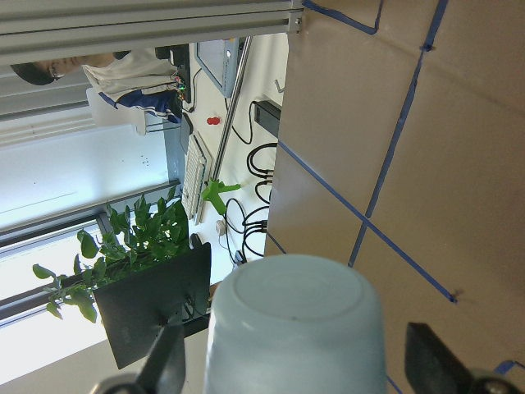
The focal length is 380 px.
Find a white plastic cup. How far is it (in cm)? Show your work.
Pixel: (296, 320)
Endpoints: (210, 324), (381, 324)
Size in the image = 381 - 210 = 171 px
Physical size ~ 6.0 cm
Depth = focal length * physical size / size in the image = 380 * 6.0 / 171 = 13.3 cm
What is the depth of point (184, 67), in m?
1.165
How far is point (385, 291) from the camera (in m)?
0.578
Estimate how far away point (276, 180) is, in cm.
76.1
